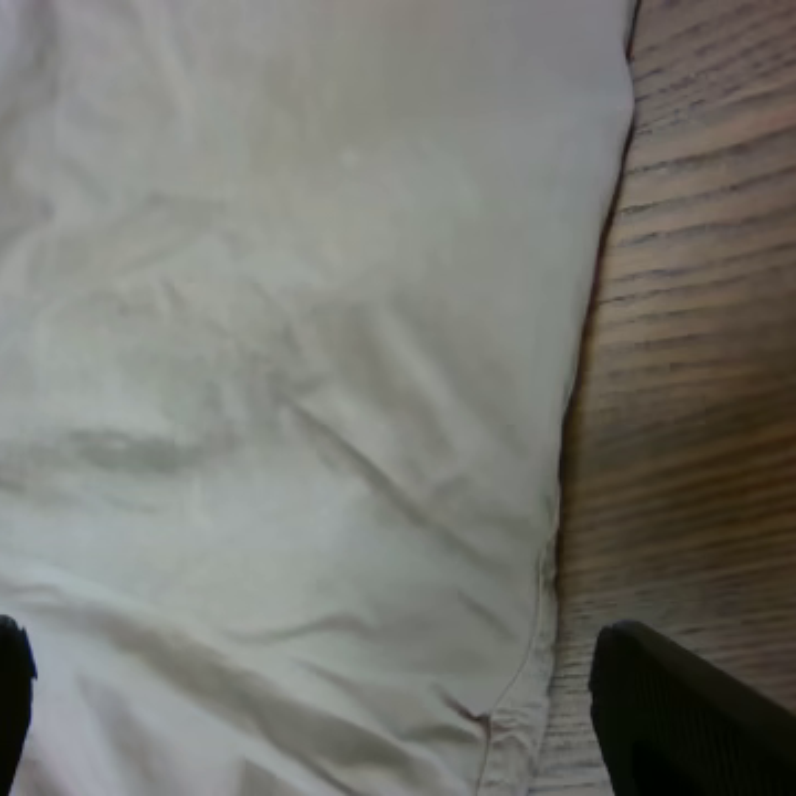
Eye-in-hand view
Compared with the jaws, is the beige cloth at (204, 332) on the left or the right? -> left
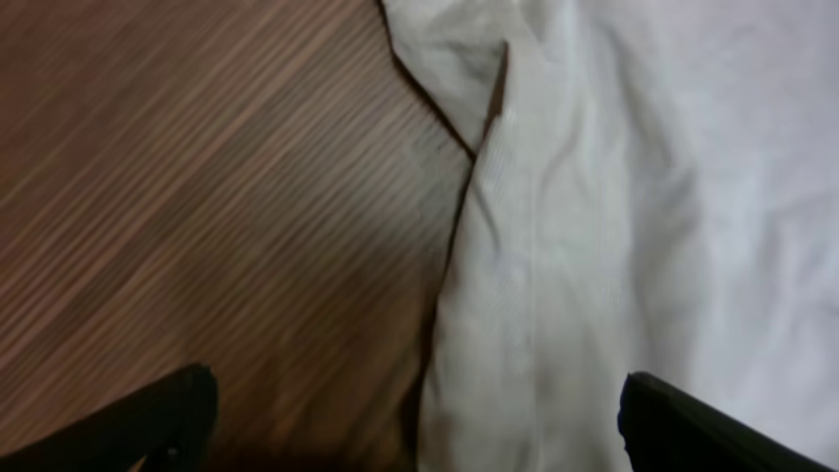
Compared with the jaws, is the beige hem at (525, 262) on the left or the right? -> right
